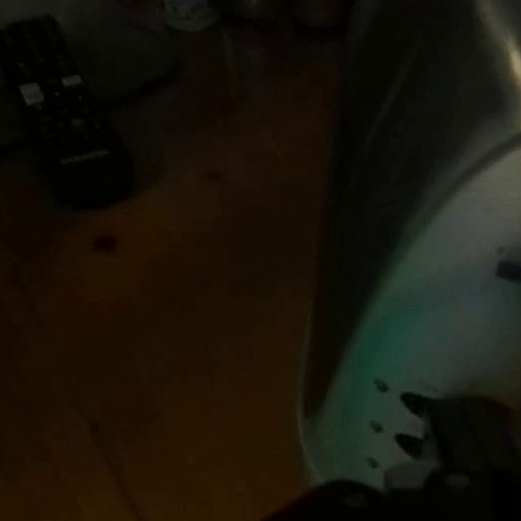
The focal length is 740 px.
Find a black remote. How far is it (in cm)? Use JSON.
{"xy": [86, 167], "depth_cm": 39.0}
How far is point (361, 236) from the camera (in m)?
0.183
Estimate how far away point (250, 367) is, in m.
0.325
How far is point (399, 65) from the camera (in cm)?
17.6
